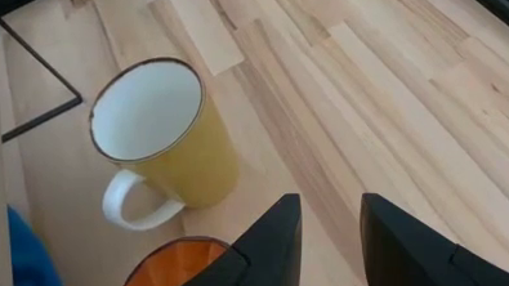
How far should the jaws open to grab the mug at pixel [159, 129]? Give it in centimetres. 8.5 centimetres
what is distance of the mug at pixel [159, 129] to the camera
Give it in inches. 12.5 inches
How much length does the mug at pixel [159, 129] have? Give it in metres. 0.135 metres
